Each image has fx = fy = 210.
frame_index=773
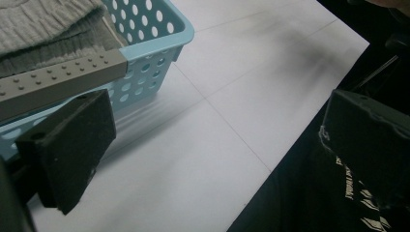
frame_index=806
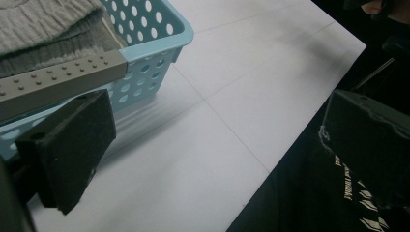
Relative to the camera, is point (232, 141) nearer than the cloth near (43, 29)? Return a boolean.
false
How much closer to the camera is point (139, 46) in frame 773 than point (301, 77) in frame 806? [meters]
0.222 m
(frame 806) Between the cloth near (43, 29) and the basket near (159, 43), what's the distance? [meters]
0.089 m
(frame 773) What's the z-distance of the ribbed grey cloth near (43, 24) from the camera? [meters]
0.151 m
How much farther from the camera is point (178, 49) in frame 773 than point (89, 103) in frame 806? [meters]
0.097 m
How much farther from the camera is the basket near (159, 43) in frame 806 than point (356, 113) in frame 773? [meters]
0.068 m
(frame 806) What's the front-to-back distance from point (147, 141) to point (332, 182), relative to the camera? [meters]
0.076 m
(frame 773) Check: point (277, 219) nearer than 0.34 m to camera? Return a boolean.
true
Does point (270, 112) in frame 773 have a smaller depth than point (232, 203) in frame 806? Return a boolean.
false
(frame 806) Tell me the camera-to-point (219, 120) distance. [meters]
0.232 m
